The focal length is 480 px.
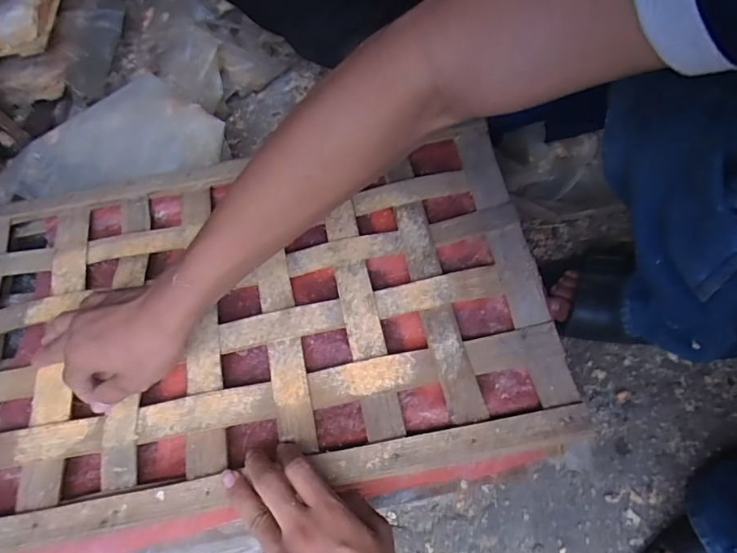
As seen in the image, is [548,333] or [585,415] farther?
[548,333]

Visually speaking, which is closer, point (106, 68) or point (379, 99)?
point (379, 99)

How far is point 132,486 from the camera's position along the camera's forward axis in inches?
15.09

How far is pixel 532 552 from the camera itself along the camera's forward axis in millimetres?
493

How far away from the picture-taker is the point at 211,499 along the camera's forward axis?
1.214 ft

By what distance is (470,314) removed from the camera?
43.8cm

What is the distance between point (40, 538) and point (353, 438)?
25.3cm

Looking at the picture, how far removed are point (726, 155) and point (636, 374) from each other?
421 millimetres

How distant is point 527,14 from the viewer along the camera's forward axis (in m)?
0.23

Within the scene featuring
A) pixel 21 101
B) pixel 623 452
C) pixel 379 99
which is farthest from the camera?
pixel 21 101

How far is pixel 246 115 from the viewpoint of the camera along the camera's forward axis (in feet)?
2.60

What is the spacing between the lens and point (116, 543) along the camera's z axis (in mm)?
383

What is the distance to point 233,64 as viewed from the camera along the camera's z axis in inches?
29.20

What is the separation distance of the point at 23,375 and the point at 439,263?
0.40m

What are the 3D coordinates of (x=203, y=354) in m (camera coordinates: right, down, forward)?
(-0.148, 0.071, 0.433)

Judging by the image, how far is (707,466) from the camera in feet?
1.64

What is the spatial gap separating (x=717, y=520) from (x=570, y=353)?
214 mm

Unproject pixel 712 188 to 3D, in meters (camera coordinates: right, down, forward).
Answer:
(0.163, -0.042, 0.223)

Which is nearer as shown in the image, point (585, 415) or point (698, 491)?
point (585, 415)

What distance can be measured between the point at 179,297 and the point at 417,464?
217mm

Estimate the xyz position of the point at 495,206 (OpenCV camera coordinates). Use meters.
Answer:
(0.126, -0.069, 0.468)

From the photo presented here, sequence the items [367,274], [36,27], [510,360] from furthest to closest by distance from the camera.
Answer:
[36,27]
[367,274]
[510,360]

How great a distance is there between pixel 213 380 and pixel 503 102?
32.3 centimetres
